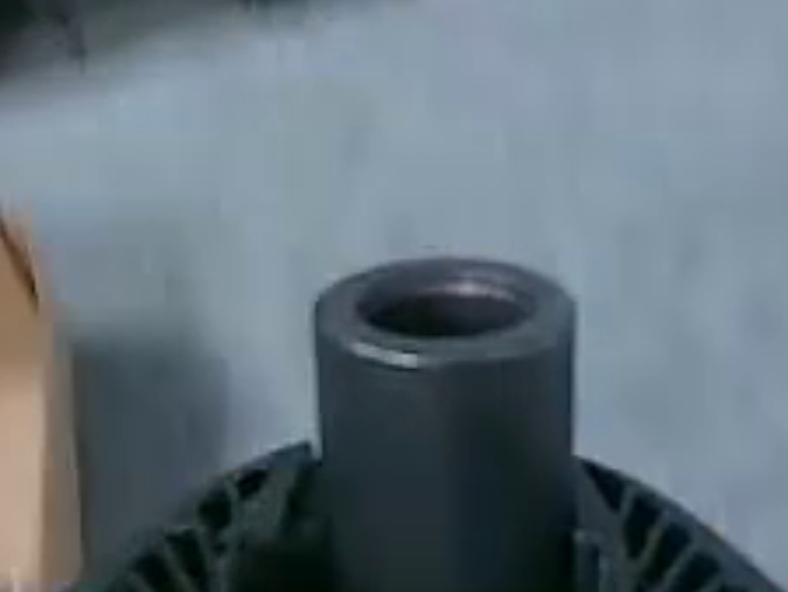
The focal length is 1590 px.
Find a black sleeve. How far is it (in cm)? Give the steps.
Location: (446, 422)
Edge pixels: (327, 521), (576, 521)
Size in pixels = 576 - 327 = 249 px
True size ≈ 1.9 cm
Depth = focal length × true size / size in pixels = 1590 × 1.9 / 249 = 12.1 cm
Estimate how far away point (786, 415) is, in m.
0.42
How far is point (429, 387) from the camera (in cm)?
11.7
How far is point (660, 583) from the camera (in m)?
0.11
